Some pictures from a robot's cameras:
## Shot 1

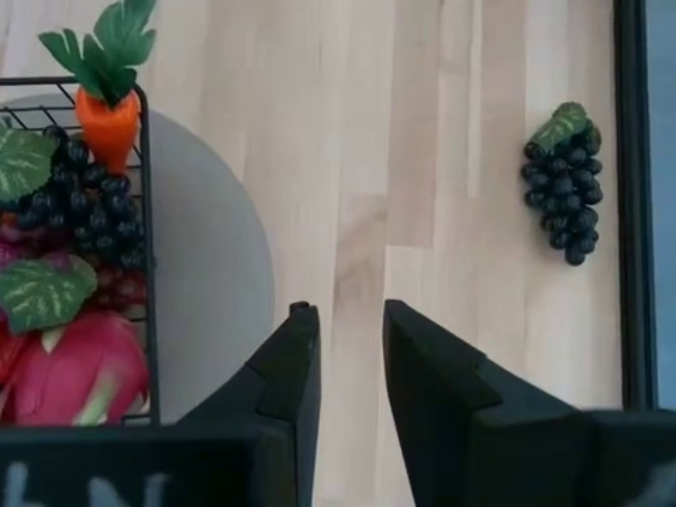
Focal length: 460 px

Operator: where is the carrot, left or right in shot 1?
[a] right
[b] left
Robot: [b] left
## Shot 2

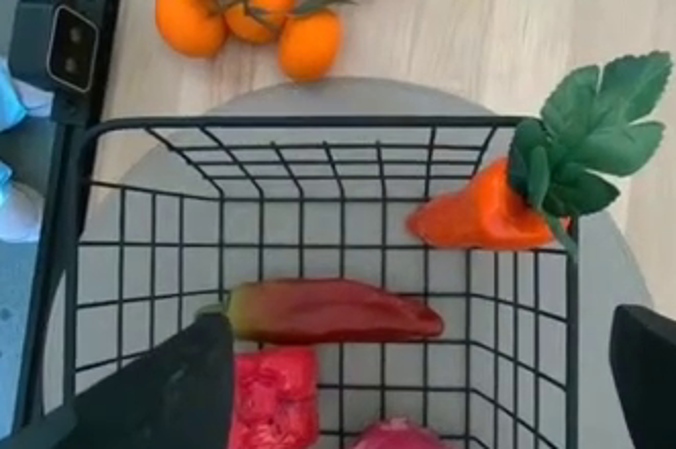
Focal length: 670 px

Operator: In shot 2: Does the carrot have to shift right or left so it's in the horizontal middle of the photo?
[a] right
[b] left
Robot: [b] left
